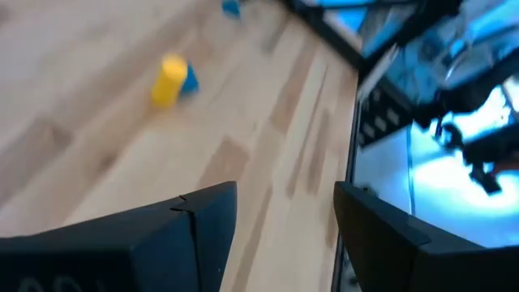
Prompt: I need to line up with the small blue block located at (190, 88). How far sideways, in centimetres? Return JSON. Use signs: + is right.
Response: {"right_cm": -11.0}

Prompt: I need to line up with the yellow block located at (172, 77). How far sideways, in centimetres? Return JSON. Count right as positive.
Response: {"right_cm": -11.3}

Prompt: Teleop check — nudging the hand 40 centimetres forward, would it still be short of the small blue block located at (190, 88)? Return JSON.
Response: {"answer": false}

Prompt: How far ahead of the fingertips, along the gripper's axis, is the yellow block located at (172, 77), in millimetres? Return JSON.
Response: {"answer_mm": 212}

